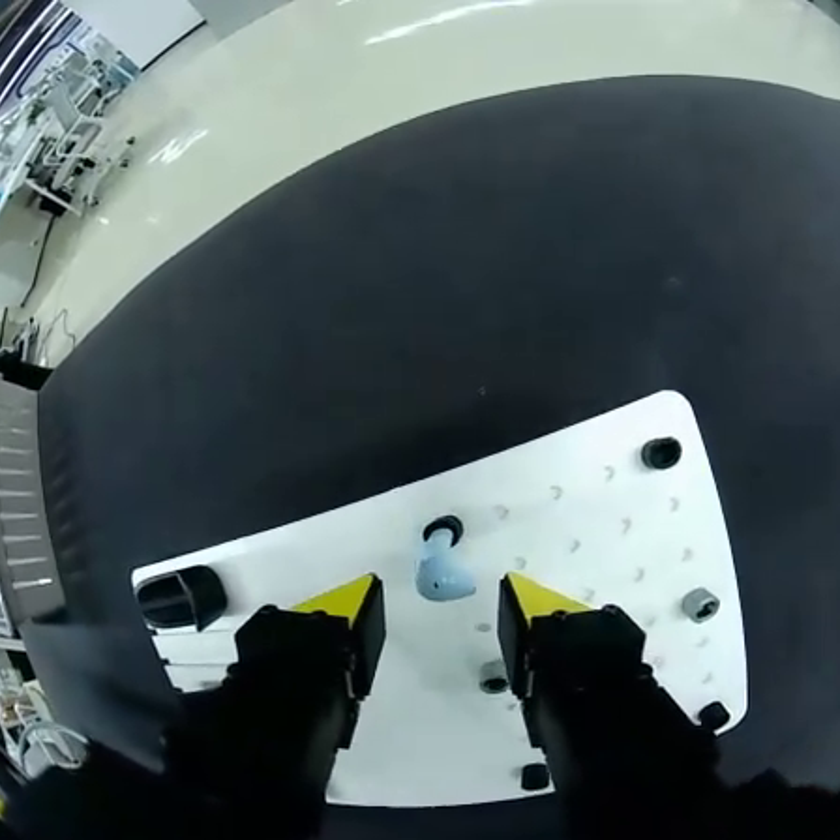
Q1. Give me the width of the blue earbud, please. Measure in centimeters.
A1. approximately 1.4 centimetres

